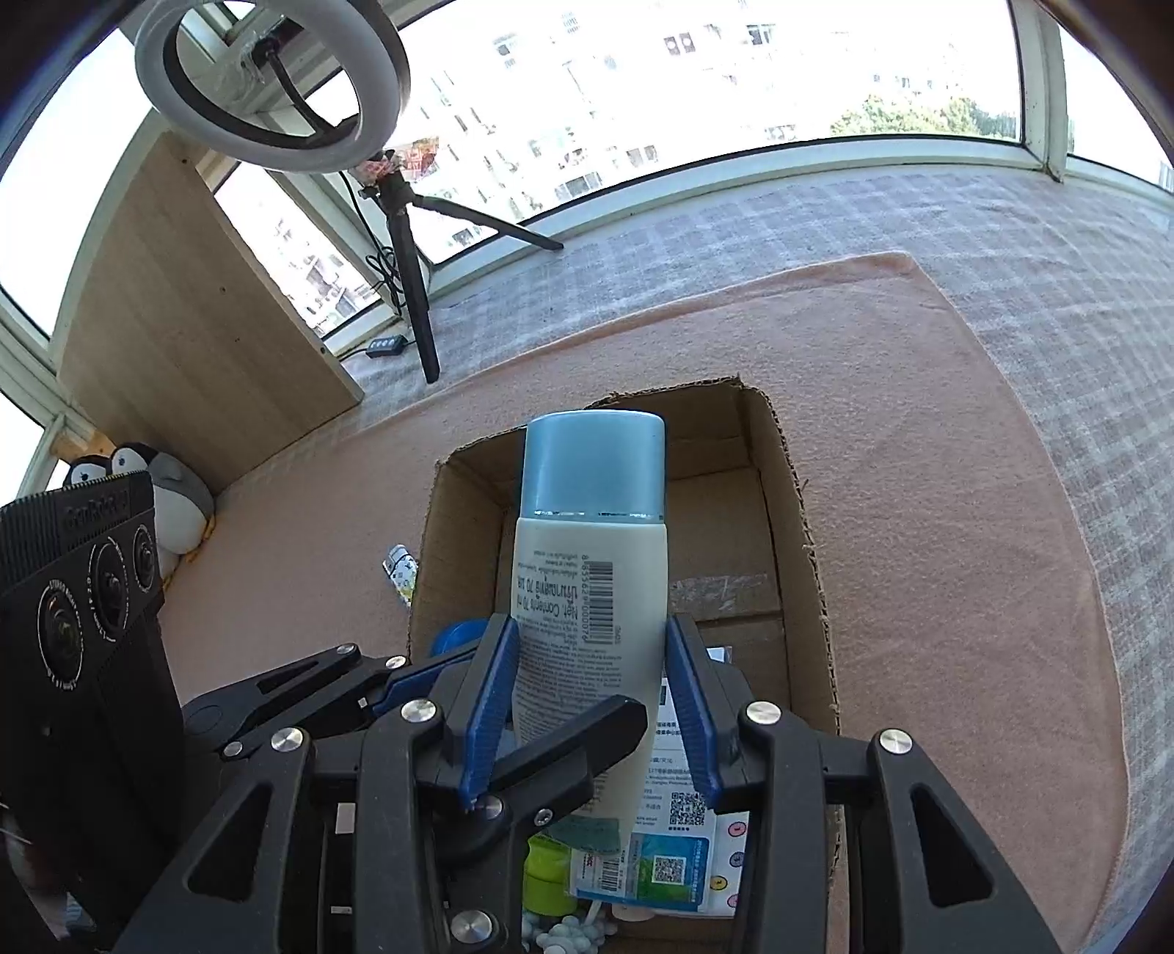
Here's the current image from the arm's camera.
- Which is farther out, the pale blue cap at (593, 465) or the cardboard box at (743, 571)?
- The cardboard box
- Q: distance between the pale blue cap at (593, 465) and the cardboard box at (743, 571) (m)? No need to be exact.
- 0.12 meters
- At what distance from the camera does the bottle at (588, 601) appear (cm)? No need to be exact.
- 11 centimeters
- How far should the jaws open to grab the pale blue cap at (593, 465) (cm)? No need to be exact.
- 4 centimeters
